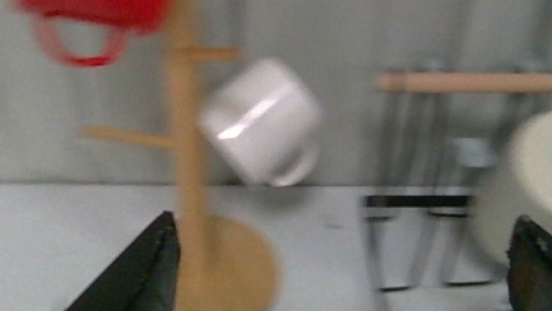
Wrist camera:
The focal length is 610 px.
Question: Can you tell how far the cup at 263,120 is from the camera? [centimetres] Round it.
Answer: 40 cm

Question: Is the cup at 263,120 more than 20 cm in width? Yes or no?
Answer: no

